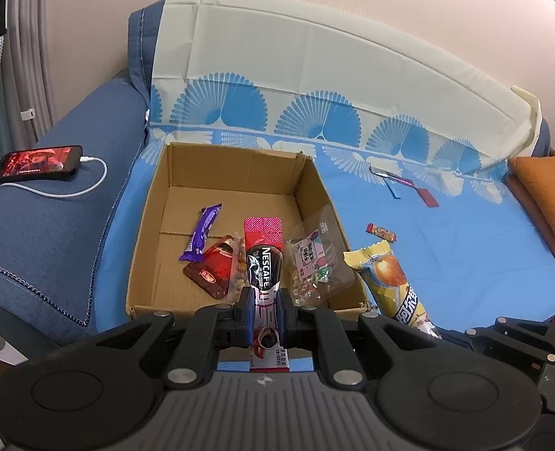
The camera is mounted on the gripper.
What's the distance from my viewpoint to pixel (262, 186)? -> 57.9 cm
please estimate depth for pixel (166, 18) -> 54.1 cm
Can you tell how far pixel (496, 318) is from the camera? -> 48.6 cm
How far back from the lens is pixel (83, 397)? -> 4.2 cm
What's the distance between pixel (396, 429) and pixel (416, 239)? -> 66.0 cm
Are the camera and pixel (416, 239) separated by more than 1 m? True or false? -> false
